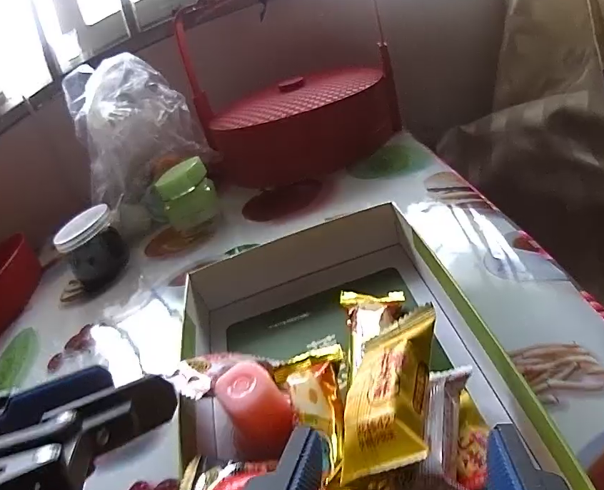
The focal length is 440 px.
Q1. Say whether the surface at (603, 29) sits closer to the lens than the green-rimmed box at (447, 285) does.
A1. no

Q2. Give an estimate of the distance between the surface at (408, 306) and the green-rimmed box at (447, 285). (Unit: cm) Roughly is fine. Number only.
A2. 4

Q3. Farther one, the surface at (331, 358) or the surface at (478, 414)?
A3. surface at (331, 358)

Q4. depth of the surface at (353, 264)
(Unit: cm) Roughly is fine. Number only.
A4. 30

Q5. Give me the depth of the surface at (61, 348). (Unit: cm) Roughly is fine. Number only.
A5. 35

